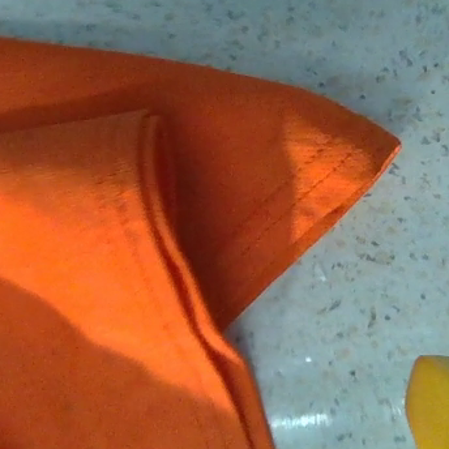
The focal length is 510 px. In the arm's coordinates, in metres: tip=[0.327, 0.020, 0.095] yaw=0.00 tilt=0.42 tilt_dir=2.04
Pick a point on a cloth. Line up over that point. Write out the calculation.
Cloth: pixel (55, 218)
Going straight down, the gripper lands at: (228, 278)
Gap right in the picture: about -0.049 m
Gap up in the picture: about 0.022 m
Picture right, in the arm's axes = (cos(yaw), sin(yaw)) = (cos(0.00), sin(0.00)) = (1.000, 0.000)
Picture up, in the arm's axes = (-sin(yaw), cos(yaw)) = (0.000, 1.000)
Move = gap right * picture right + gap up * picture up = -0.049 * (1.000, 0.000) + 0.022 * (0.000, 1.000) = (-0.049, 0.022) m
Goal = tip + move = (0.327, 0.020) + (-0.049, 0.022) = (0.278, 0.042) m
Length of the move = sqrt((-0.049)^2 + 0.022^2) = 0.054 m
Lined up before the move (within 0.02 m)? 0.054 >= 0.02, so no
